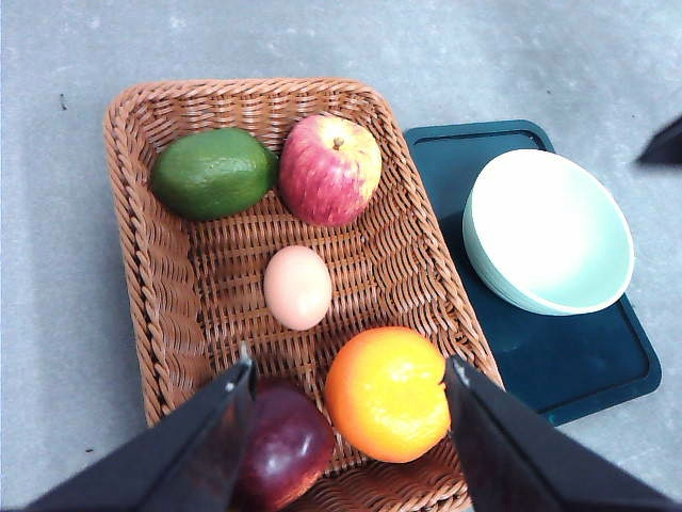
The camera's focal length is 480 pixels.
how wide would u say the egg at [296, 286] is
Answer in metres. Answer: 0.043 metres
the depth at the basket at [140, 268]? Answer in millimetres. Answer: 269 millimetres
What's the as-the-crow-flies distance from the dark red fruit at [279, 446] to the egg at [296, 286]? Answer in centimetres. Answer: 9.8 centimetres
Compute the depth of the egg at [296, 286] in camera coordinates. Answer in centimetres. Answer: 30.6 centimetres
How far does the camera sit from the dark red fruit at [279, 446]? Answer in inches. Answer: 9.6 inches
